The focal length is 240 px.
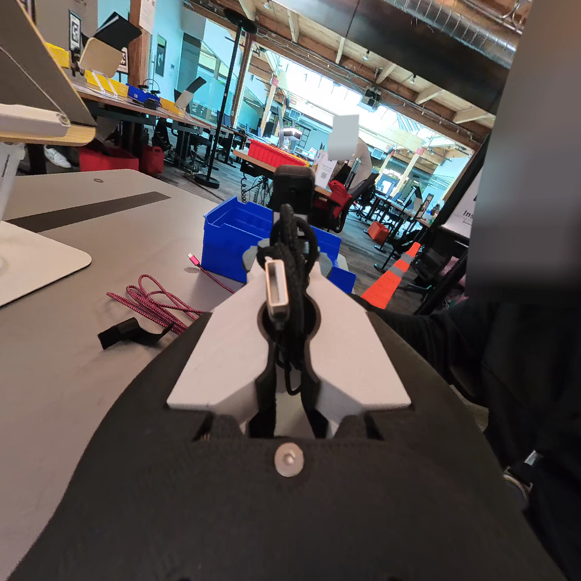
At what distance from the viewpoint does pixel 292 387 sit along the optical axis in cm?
30.9

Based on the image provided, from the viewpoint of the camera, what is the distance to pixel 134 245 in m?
0.44

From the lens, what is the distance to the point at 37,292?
28.7 cm

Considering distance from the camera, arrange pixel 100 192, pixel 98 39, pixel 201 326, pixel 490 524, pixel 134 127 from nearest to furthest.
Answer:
pixel 490 524 < pixel 201 326 < pixel 100 192 < pixel 98 39 < pixel 134 127

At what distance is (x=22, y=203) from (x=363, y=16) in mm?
4520

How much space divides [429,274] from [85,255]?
109.04 inches

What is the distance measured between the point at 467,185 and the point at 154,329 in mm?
697

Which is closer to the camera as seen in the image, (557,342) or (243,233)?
(557,342)

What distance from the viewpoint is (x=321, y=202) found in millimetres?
2428

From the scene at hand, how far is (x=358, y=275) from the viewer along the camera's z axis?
294.5 centimetres

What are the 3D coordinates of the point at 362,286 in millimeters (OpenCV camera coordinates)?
(793, -42, 2691)

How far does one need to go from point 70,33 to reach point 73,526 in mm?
4084

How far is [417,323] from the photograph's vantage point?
0.43 meters

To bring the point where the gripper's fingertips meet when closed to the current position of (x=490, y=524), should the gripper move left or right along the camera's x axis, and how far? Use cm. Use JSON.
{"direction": "right", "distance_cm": 3.4}

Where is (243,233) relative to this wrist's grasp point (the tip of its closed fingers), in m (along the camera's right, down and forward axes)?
(-0.077, -0.079, 0.252)

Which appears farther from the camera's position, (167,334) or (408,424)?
(167,334)

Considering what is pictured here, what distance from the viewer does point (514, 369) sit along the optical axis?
0.989 feet

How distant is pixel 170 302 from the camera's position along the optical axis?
35.5cm

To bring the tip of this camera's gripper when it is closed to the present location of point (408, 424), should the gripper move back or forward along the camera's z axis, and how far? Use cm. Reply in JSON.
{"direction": "back", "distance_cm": 9.3}

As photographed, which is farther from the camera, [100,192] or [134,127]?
[134,127]

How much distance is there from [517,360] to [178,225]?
0.65m

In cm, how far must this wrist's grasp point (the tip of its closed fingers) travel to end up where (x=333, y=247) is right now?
49.1

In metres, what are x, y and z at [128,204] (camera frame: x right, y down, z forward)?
(-0.374, -0.198, 0.561)

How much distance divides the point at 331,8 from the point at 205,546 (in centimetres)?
479.6

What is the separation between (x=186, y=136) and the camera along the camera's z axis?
3.68 meters

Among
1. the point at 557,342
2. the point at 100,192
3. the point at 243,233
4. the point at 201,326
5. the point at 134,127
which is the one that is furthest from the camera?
the point at 134,127

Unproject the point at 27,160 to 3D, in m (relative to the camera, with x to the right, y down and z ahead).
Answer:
(-2.274, -1.121, 2.107)
